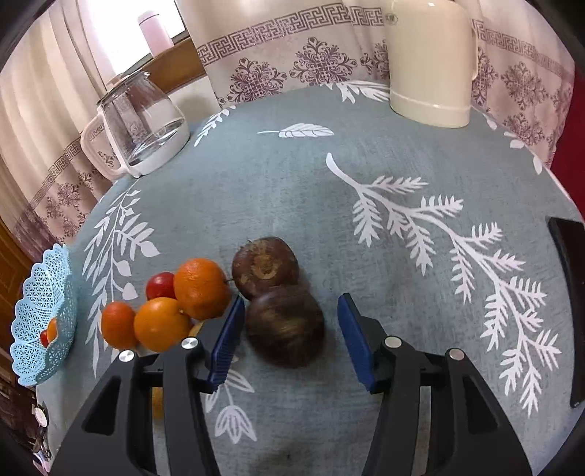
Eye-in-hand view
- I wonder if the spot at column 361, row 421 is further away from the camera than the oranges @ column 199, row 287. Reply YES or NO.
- NO
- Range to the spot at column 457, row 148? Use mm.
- 177 millimetres
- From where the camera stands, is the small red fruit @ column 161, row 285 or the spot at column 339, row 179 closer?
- The small red fruit @ column 161, row 285
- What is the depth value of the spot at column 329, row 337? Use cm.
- 11.4 centimetres
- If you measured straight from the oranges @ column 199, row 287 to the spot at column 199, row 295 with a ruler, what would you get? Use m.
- 0.005 metres
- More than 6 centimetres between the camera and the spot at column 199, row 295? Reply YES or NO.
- YES
